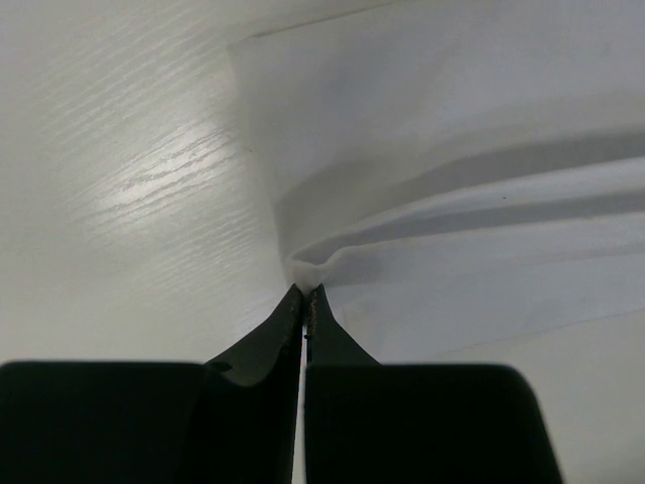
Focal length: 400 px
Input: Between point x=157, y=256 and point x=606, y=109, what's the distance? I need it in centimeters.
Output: 24.2 cm
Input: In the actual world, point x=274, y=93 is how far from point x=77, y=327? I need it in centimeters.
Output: 16.2 cm
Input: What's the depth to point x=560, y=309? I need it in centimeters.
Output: 24.1 cm
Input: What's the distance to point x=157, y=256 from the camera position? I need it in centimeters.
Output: 20.3 cm
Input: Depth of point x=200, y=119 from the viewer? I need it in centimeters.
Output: 18.2 cm
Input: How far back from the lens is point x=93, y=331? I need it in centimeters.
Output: 21.5 cm
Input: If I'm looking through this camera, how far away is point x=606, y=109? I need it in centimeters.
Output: 20.0 cm
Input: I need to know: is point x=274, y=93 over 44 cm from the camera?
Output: no
